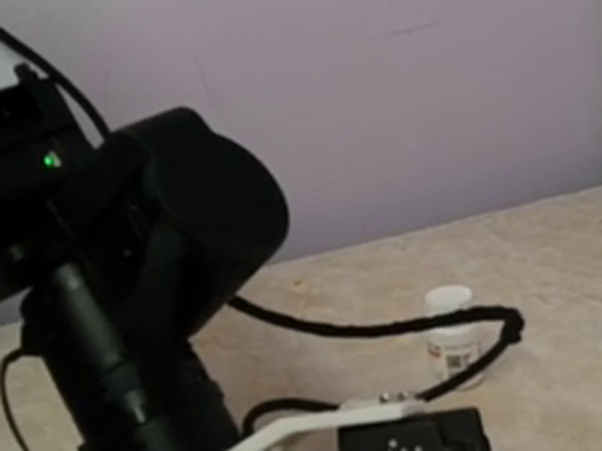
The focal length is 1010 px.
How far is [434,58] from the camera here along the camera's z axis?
3.063 ft

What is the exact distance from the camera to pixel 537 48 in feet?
3.187

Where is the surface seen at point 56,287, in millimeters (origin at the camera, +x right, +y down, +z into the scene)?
(-95, 25, 391)

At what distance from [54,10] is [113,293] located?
1.636 feet

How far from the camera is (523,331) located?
0.689 m

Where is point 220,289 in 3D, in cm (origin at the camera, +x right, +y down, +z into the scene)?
(-2.8, 2.2, 35.4)

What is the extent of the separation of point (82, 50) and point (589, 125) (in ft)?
1.713

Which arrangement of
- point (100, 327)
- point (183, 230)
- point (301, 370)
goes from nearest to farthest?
point (183, 230), point (100, 327), point (301, 370)

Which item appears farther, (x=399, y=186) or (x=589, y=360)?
(x=399, y=186)

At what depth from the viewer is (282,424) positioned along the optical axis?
35.9 cm

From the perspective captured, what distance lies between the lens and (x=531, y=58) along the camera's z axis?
0.972m

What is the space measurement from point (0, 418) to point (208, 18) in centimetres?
38.1

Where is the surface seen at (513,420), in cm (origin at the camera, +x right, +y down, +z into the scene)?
(12.3, 11.4, 57.7)

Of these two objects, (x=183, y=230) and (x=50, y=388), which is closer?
(x=183, y=230)

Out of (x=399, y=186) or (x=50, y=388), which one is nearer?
(x=50, y=388)

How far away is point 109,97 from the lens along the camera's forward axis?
840mm

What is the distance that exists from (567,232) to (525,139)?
16.2 centimetres

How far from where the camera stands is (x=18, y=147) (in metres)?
0.406

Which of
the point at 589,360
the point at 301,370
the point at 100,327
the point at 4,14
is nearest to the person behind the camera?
the point at 100,327

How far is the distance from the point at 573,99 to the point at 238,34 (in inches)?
14.29

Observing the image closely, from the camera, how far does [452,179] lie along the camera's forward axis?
975 millimetres

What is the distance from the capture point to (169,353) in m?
0.383

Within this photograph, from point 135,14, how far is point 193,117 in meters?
0.486
